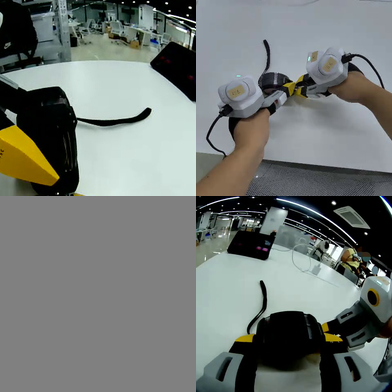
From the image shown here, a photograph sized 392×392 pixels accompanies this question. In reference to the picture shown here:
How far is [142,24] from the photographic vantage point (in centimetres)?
478.6

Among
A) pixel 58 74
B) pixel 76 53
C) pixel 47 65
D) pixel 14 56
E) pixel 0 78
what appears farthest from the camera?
pixel 76 53

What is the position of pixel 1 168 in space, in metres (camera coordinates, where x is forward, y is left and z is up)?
(0.058, 0.055, -0.041)

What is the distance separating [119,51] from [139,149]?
3.590 metres

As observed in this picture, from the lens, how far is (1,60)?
0.720 metres

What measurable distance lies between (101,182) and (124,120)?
107 mm

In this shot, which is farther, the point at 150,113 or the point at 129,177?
the point at 150,113

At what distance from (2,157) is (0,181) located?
0.312ft

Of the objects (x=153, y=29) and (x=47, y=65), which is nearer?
(x=47, y=65)

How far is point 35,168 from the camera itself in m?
0.067

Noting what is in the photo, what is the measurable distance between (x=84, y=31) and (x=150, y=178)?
17.272 ft

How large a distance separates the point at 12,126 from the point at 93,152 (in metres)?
0.115

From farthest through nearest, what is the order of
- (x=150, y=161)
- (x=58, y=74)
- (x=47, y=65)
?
(x=47, y=65)
(x=58, y=74)
(x=150, y=161)

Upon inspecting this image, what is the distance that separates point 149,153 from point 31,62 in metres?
0.875

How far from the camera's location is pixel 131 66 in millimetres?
455

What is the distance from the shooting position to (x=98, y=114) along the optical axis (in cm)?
22.7

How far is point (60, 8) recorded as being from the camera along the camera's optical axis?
0.673 m

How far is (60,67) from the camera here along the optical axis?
0.395m

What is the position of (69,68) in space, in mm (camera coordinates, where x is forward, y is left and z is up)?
(391, 79, 89)

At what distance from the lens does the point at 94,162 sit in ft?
0.497

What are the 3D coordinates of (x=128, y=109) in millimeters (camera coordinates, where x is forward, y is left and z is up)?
(248, -56, -19)

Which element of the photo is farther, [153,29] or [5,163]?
[153,29]

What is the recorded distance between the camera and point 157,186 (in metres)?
0.133
